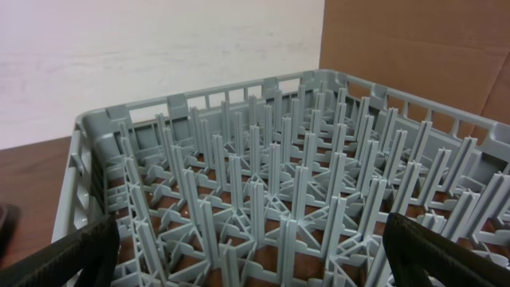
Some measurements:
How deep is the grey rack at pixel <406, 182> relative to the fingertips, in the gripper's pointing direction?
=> 0.18 metres
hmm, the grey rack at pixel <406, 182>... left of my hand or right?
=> Right
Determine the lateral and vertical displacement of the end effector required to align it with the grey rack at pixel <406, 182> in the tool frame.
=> Right: 0.18 metres and down: 0.10 metres
